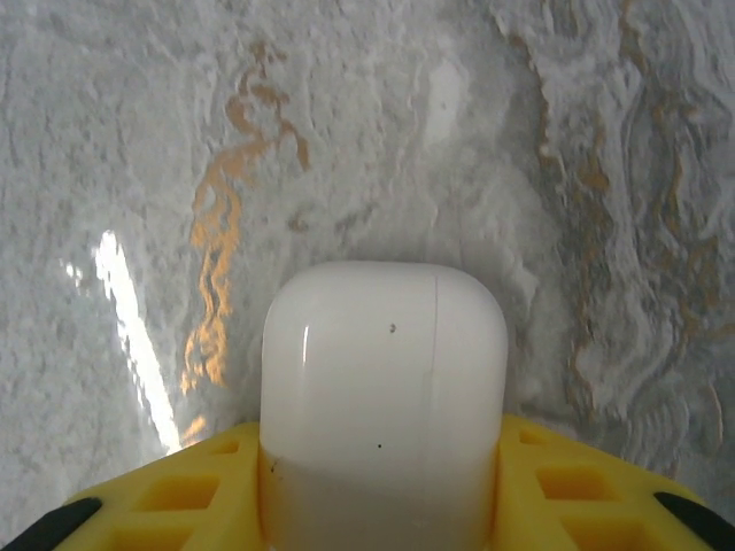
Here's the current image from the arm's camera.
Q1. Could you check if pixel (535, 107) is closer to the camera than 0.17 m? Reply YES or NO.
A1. YES

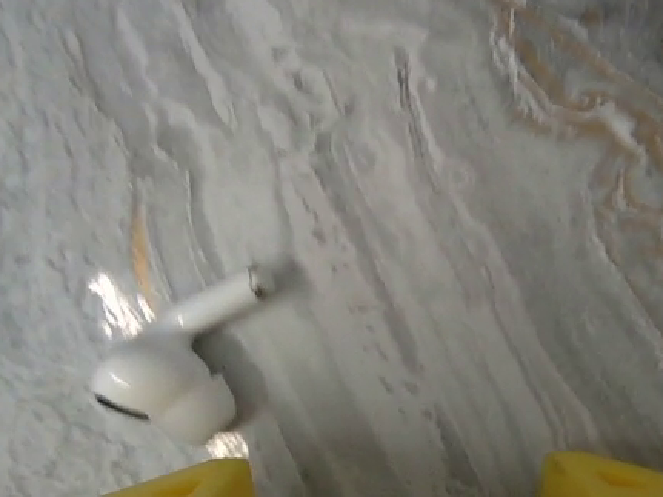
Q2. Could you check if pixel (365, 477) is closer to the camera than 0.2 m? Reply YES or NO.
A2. YES

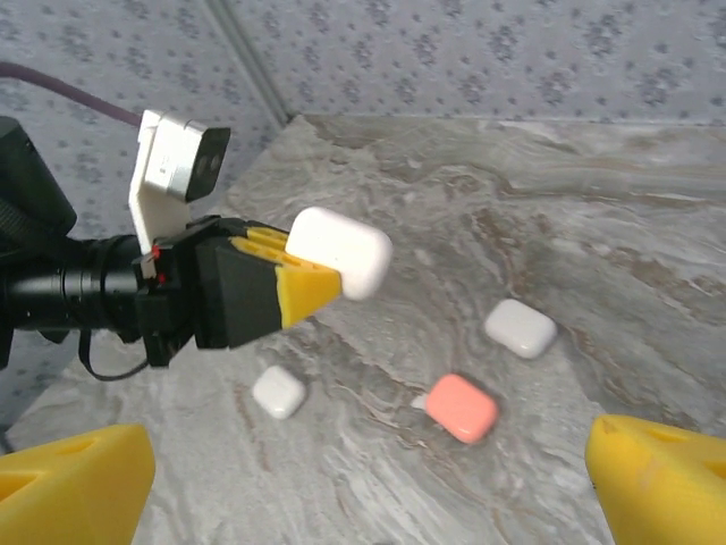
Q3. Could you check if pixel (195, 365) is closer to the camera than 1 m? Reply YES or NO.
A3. YES

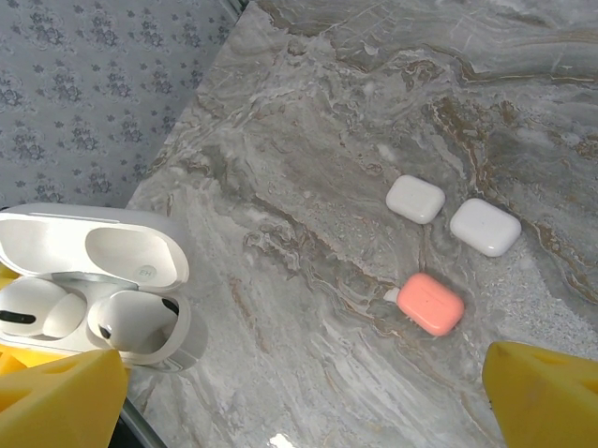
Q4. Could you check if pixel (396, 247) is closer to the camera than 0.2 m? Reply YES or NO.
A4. NO

